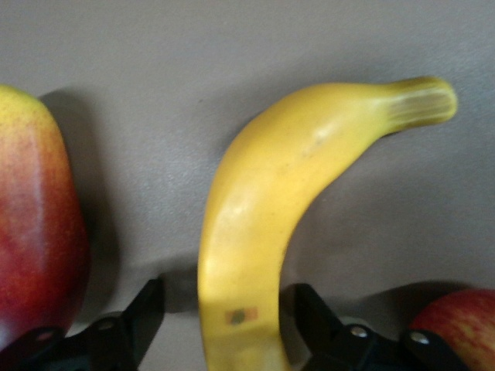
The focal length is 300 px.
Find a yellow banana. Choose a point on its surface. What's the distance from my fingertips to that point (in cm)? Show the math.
Where the fingertips would meet: at (231, 302), depth ≈ 16.4 cm
Yellow banana: at (263, 232), depth ≈ 10.2 cm
Ahead = object depth - fingertip depth = 10.2 - 16.4 = -6.2 cm
Right of the fingertips ≈ 1.5 cm
Down from the fingertips ≈ -4.7 cm
Straight-line distance = √(ahead² + right² + down²) = √((-6.2)² + 1.5² + (-4.7)²) = 7.9 cm
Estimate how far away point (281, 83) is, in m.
0.131
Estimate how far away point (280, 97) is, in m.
0.131
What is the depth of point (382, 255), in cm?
13.5
